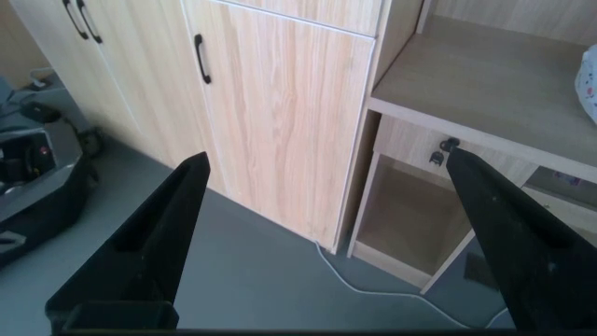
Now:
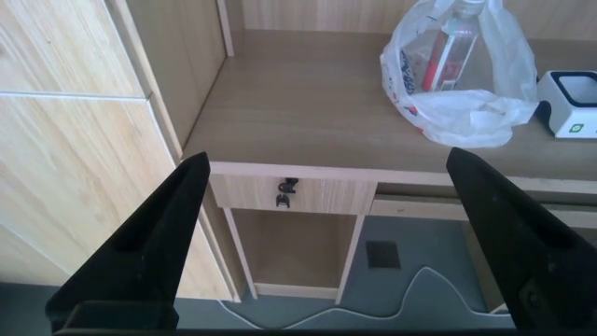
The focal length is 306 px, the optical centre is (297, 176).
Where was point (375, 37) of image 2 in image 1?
[569, 46]
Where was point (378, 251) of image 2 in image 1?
[479, 265]
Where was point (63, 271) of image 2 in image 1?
[217, 173]
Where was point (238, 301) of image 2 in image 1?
[333, 252]
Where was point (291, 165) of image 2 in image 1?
[463, 126]
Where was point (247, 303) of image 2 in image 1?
[340, 259]
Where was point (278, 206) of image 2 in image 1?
[429, 163]
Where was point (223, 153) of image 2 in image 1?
[404, 101]
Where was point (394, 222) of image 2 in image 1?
hidden
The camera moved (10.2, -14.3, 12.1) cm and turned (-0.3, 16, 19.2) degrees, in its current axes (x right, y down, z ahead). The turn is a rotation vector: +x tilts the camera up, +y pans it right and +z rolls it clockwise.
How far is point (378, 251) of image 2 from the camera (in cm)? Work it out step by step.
Same point in image 1: (479, 265)
Lens distortion: small
Corrected for the turn = (479, 265) rotated by (0.3, -16, -19.2) degrees = (394, 209)
Disparity in y = 209 - 251 = -42 px
Pixels from centre = 209 - 176 = 33 px
Depth = (focal length * move down - pixels from centre * move ahead) / disparity = (306 * (-14.3) - 33 * 12.1) / (-42) = (-4375.8 - 399.3) / (-42) = -4775.1 / (-42) = 113.7 cm
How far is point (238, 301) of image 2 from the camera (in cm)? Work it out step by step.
Same point in image 1: (333, 252)
Lens distortion: small
Corrected for the turn = (333, 252) rotated by (0.3, -16, -19.2) degrees = (271, 248)
Disparity in y = 248 - 301 = -53 px
Pixels from centre = 248 - 176 = 72 px
Depth = (focal length * move down - pixels from centre * move ahead) / disparity = (306 * (-14.3) - 72 * 12.1) / (-53) = (-4375.8 - 871.2) / (-53) = -5247 / (-53) = 99.0 cm
